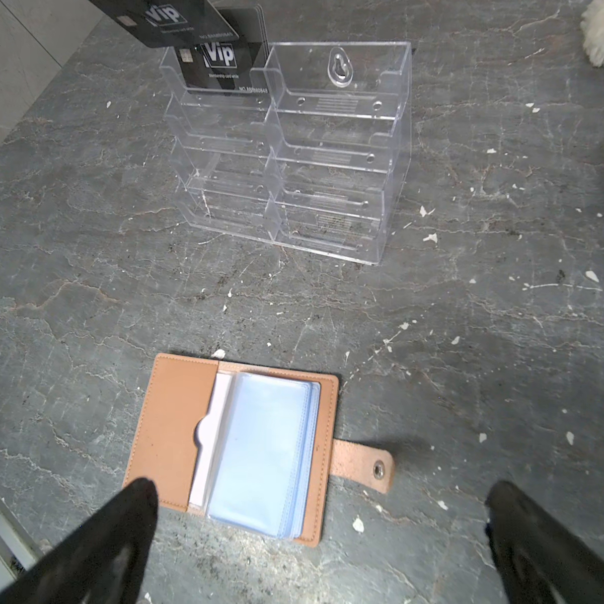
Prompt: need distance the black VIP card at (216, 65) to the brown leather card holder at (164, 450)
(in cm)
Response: Approx. 28.6 cm.

